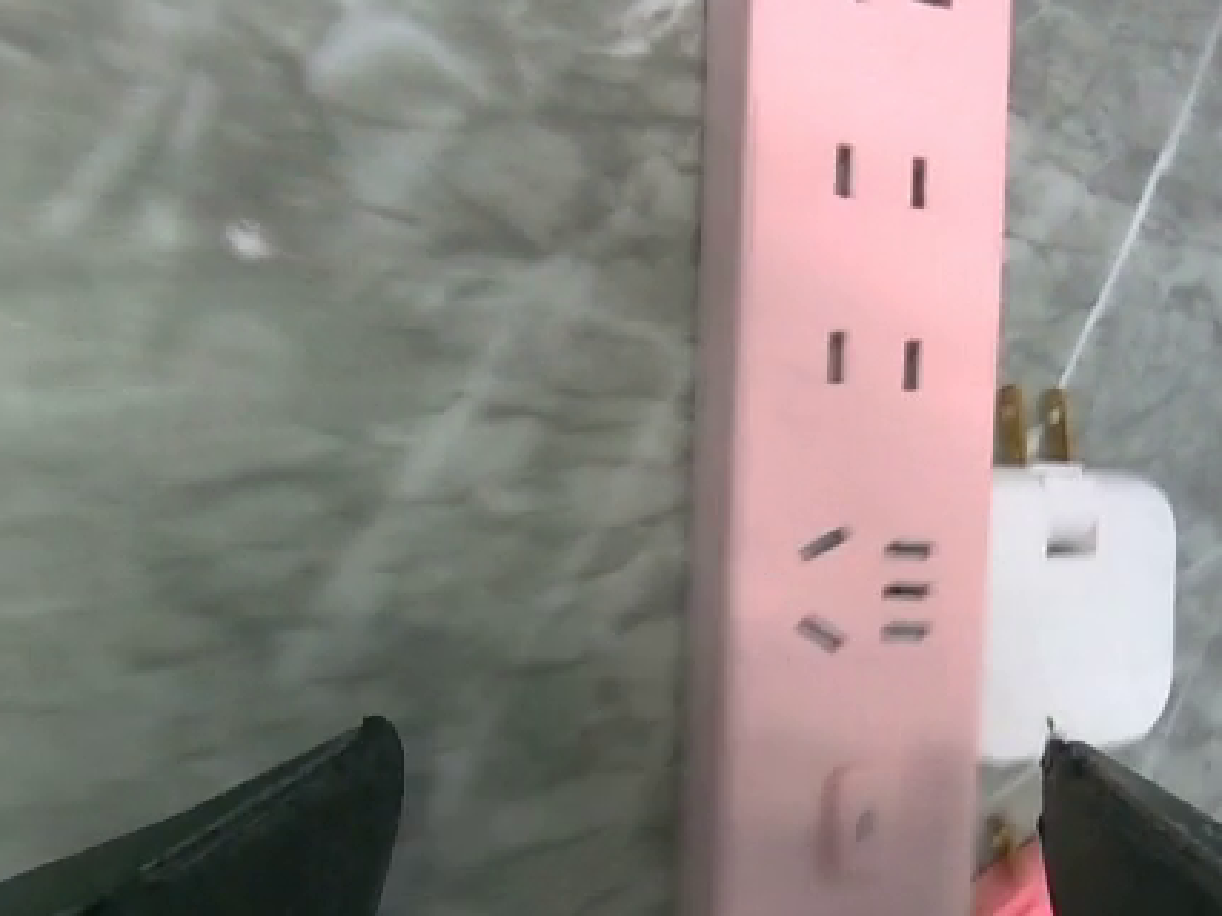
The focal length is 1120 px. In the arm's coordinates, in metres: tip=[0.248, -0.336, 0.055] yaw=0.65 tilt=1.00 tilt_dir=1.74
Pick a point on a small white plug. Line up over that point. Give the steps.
Small white plug: pixel (1086, 539)
Where the gripper would land: (580, 725)
Offset right in the picture ≈ 0.100 m
Offset up in the picture ≈ 0.033 m
Picture right, in the arm's axes = (cos(yaw), sin(yaw)) = (cos(0.65), sin(0.65)) = (0.796, 0.605)
Picture up, in the arm's axes = (-sin(yaw), cos(yaw)) = (-0.605, 0.796)
Move = offset right × picture right + offset up × picture up = 0.100 × (0.796, 0.605) + 0.033 × (-0.605, 0.796) = (0.060, 0.087) m
Target = tip + move = (0.248, -0.336) + (0.060, 0.087) = (0.308, -0.249) m
Distance to move = √(0.060² + 0.087²) = 0.106 m
Lined up already (within 0.02 m)? 0.106 ≥ 0.02, so no
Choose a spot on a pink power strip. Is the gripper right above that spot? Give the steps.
Pink power strip: pixel (857, 44)
Where the gripper would land: (580, 725)
Offset right in the picture ≈ 0.030 m
Offset up in the picture ≈ 0.106 m
Picture right, in the arm's axes = (cos(yaw), sin(yaw)) = (cos(0.65), sin(0.65)) = (0.796, 0.605)
Picture up, in the arm's axes = (-sin(yaw), cos(yaw)) = (-0.605, 0.796)
Move = offset right × picture right + offset up × picture up = 0.030 × (0.796, 0.605) + 0.106 × (-0.605, 0.796) = (-0.040, 0.103) m
Target = tip + move = (0.248, -0.336) + (-0.040, 0.103) = (0.208, -0.233) m
Distance to move = √((-0.040)² + 0.103²) = 0.110 m
Lined up (within 0.02 m)? 0.110 ≥ 0.02, so no
